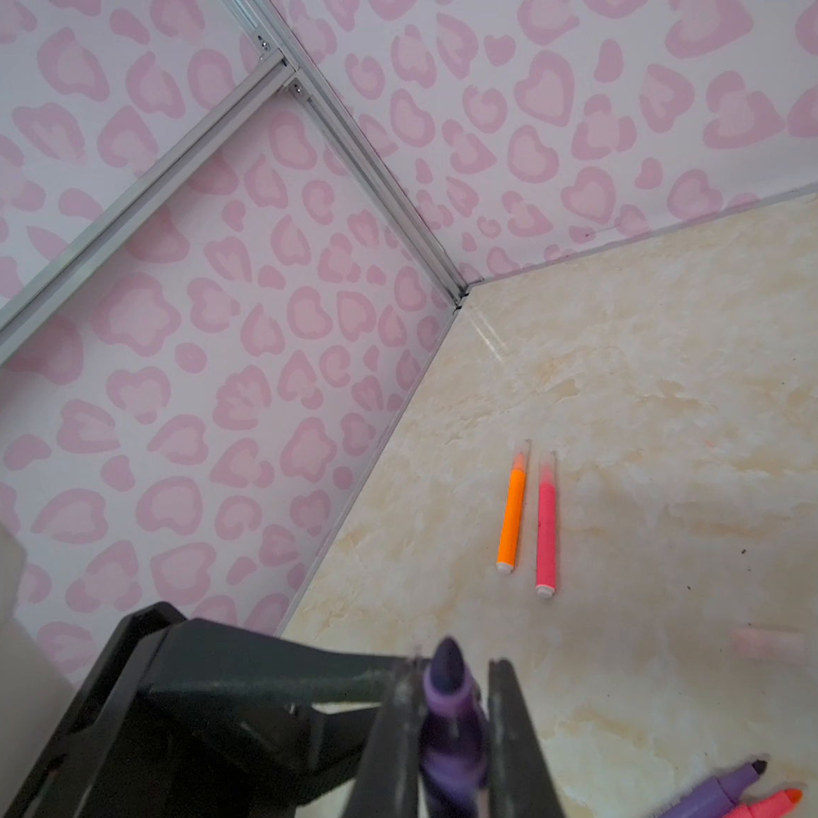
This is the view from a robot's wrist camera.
Counting pixel columns from the left edge, does the purple pen @ (711, 799) come before the middle column?
no

Which of the purple pen @ (711, 799) or the orange pen @ (524, 445) does not have the other one to its left, from the camera's view?
the orange pen

Reading the image from its top edge downward, does the orange pen @ (524, 445) come after the purple pen @ (711, 799)?
no

